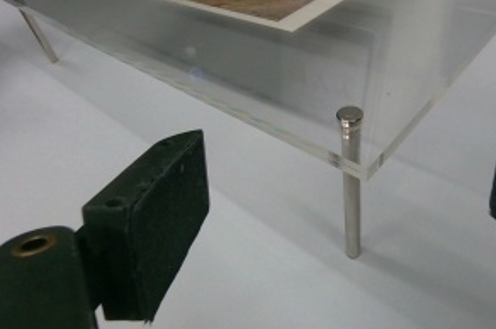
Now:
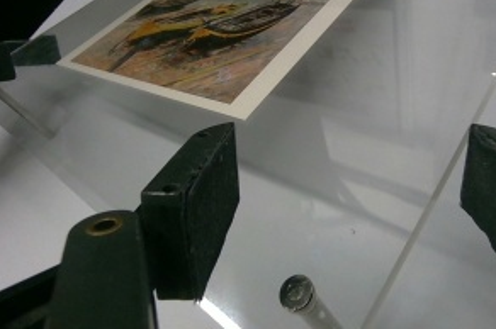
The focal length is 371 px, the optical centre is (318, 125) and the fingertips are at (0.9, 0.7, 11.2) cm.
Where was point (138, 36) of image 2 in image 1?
out of view
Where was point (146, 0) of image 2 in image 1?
out of view
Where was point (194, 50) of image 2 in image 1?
out of view
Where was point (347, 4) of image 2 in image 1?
out of view
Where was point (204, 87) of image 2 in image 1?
[251, 10]
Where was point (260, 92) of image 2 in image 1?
[305, 17]
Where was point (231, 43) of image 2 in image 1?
out of view
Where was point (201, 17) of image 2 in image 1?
out of view
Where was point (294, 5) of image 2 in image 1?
out of view
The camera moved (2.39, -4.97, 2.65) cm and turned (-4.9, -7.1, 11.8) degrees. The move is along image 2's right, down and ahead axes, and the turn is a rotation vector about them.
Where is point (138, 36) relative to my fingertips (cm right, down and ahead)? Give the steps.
Match in image 1: out of view, so can't triangulate
Depth ~ 22.2 cm
Right of the camera = (x - centre x) * depth / focal length = (138 - 318) * 22.2 / 371 = -10.8 cm
Down from the camera = (y - centre y) * depth / focal length = (36 - 125) * 22.2 / 371 = -5.3 cm
Offset = (right, down, depth) - fingertips = (-10.8, -5.3, 22.2) - (0.9, 0.7, 11.2) = (-11.7, -6.0, 11.0) cm
Between the fingers? no
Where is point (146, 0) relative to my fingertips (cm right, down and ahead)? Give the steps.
Match in image 1: out of view, so can't triangulate
Depth ~ 26.3 cm
Right of the camera = (x - centre x) * depth / focal length = (146 - 318) * 26.3 / 371 = -12.2 cm
Down from the camera = (y - centre y) * depth / focal length = (0 - 125) * 26.3 / 371 = -8.9 cm
Offset = (right, down, depth) - fingertips = (-12.2, -8.9, 26.3) - (0.9, 0.7, 11.2) = (-13.1, -9.6, 15.1) cm
Between the fingers? no
